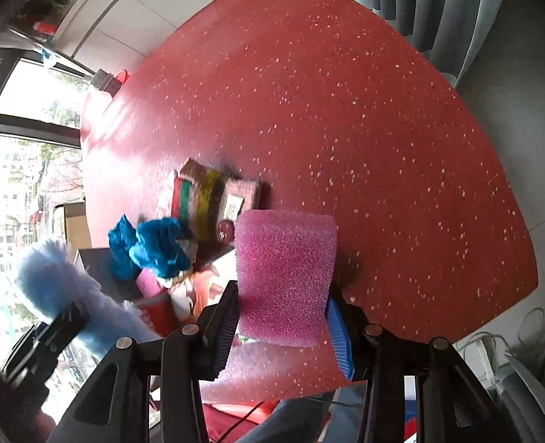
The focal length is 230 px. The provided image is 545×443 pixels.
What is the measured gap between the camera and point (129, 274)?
1.090 ft

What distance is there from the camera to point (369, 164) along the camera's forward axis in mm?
217

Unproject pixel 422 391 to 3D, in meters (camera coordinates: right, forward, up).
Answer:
(0.053, 0.051, -0.060)

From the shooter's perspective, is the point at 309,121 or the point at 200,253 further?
the point at 200,253

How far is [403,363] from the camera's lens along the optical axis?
55 mm

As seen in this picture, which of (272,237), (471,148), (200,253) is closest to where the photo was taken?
(272,237)

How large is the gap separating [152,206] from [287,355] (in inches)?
11.57

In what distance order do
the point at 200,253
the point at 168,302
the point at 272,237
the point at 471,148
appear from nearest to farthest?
1. the point at 272,237
2. the point at 471,148
3. the point at 168,302
4. the point at 200,253

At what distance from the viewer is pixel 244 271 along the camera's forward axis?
104mm

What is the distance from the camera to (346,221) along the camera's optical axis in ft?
0.738

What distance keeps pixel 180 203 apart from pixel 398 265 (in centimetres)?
25.6

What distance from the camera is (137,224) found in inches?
13.69

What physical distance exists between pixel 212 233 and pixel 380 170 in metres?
0.207

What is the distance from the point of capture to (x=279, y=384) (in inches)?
9.77

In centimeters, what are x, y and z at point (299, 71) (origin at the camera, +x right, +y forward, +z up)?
(3.2, 24.6, 19.1)

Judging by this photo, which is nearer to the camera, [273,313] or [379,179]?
[273,313]

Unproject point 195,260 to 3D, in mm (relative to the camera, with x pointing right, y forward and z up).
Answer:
(-103, 290, -52)

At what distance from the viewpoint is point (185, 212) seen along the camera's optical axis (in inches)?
10.42

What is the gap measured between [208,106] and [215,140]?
6.3 cm

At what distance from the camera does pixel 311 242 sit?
0.312 ft

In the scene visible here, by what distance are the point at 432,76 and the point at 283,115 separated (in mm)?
198

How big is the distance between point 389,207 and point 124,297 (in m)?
0.414

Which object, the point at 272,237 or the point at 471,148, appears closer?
the point at 272,237
